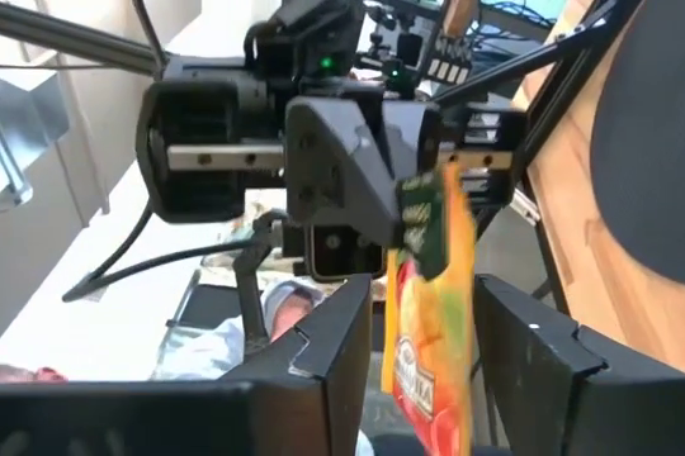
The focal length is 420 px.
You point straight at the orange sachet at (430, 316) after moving 0.0 cm right and 0.5 cm down.
